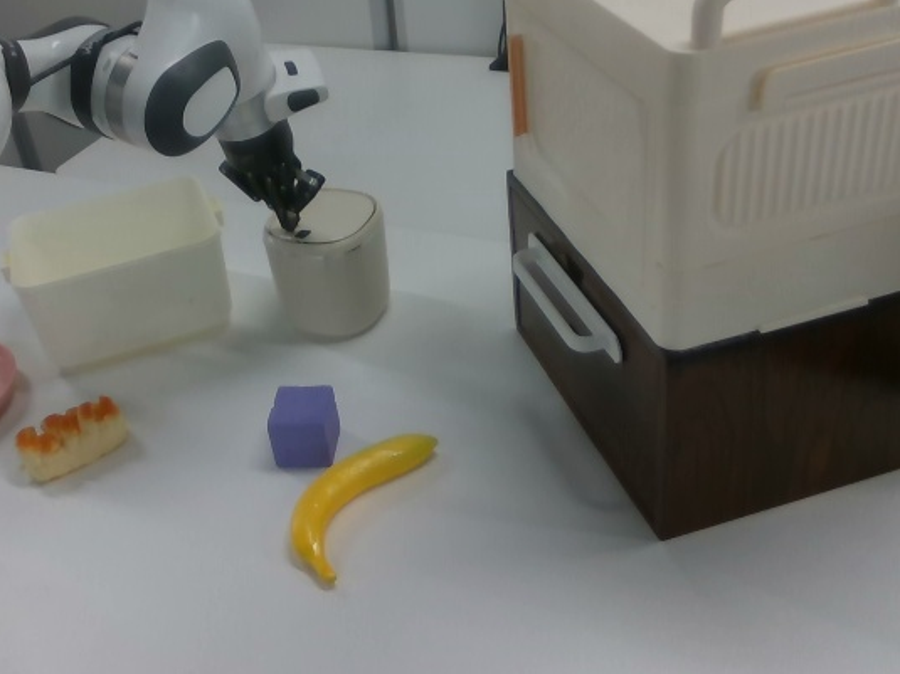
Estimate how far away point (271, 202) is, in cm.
113.0
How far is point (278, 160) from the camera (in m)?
1.047
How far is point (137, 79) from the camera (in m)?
0.865
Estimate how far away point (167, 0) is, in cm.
87.2
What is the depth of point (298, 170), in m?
1.074
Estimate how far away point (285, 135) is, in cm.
104.0
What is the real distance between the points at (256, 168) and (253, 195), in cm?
9.6
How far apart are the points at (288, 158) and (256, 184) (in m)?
0.063
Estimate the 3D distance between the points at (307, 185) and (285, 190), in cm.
4.1
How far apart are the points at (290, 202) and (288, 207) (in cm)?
1.2
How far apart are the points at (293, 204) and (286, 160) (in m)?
0.067
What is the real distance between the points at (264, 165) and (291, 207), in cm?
8.6
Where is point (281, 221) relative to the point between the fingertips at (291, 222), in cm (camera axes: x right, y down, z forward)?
-1.0, -0.1, -1.7
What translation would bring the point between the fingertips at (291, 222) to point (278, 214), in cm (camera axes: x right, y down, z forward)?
-1.3, -0.8, -2.7
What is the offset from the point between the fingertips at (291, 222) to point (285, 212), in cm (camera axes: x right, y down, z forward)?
-0.5, -1.0, -3.2
